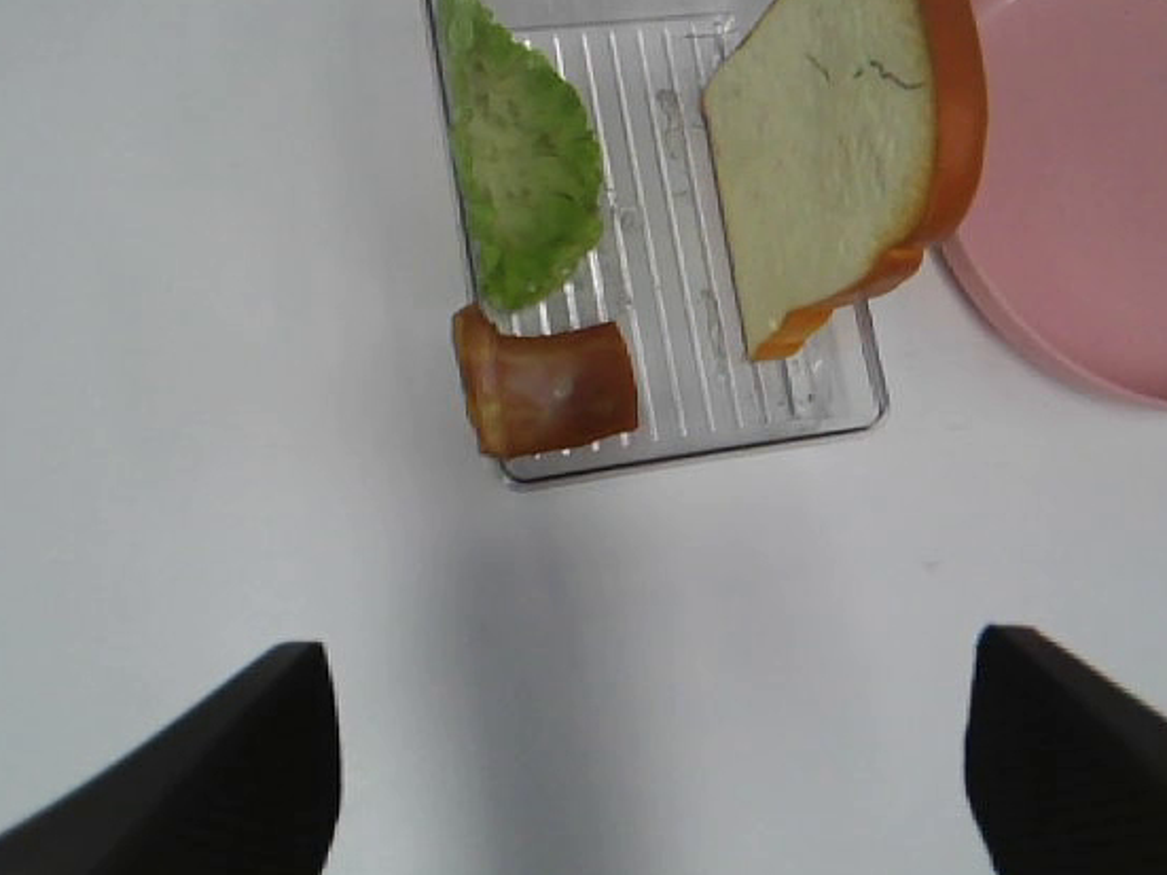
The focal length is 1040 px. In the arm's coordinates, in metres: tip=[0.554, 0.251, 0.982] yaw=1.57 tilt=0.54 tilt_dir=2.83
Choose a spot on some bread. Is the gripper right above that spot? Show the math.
Bread: at (846, 113)
Where the gripper would land: (502, 626)
Offset right in the image ≈ 0.092 m
Offset up in the image ≈ 0.155 m
Image right, in the arm's axes = (cos(yaw), sin(yaw)) = (cos(1.57), sin(1.57)) = (0.001, 1.000)
Image up, in the arm's axes = (-sin(yaw), cos(yaw)) = (-1.000, 0.001)
Move = offset right × image right + offset up × image up = 0.092 × (0.001, 1.000) + 0.155 × (-1.000, 0.001) = (-0.155, 0.092) m
Goal = tip + move = (0.554, 0.251) + (-0.155, 0.092) = (0.399, 0.343) m
Distance to move = √((-0.155)² + 0.092²) = 0.180 m
Lined up (within 0.02 m)? 0.180 ≥ 0.02, so no
